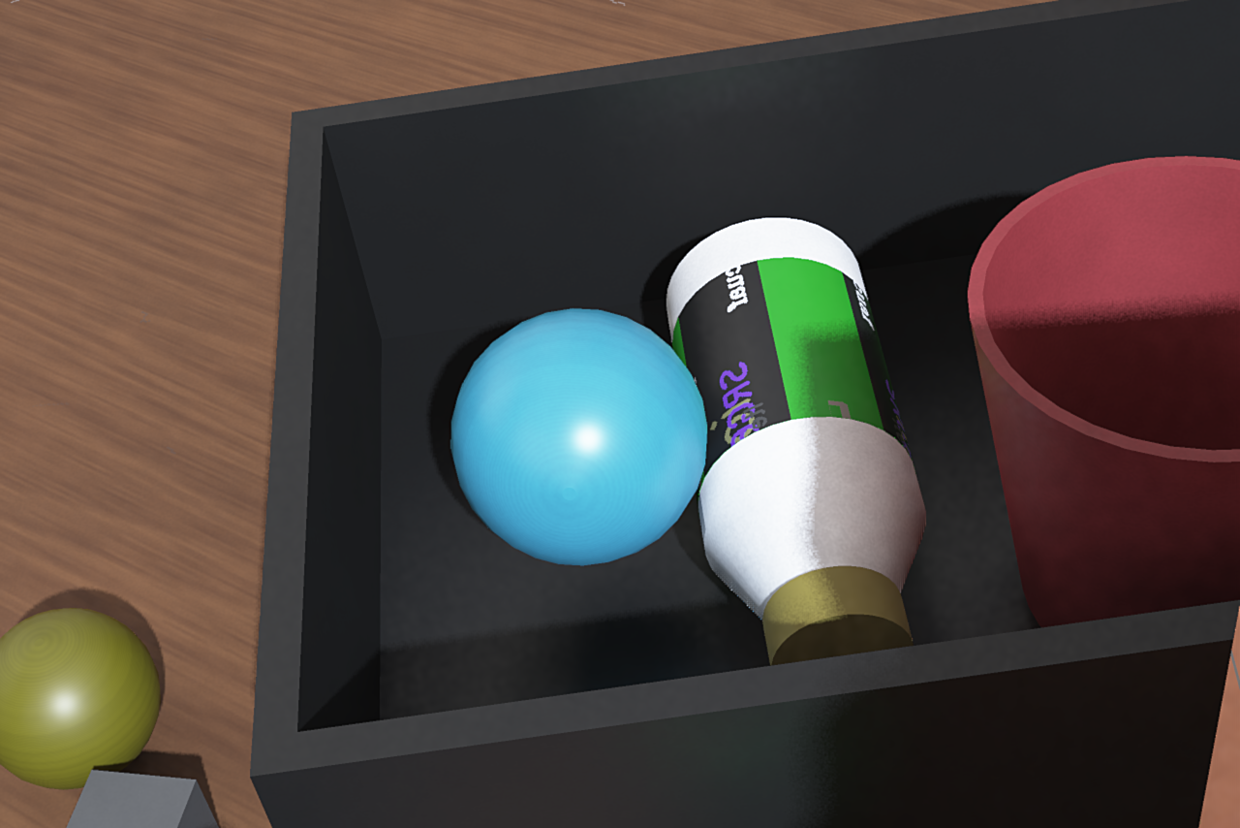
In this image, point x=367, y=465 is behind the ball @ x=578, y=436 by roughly 7.1 centimetres.
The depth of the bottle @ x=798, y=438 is 40.7 centimetres.
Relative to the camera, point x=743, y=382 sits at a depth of 42.4 centimetres.
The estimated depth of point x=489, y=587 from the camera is 45.2 centimetres.
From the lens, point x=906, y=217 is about 50.6 centimetres away.
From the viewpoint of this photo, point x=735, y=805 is 35.2 centimetres away.
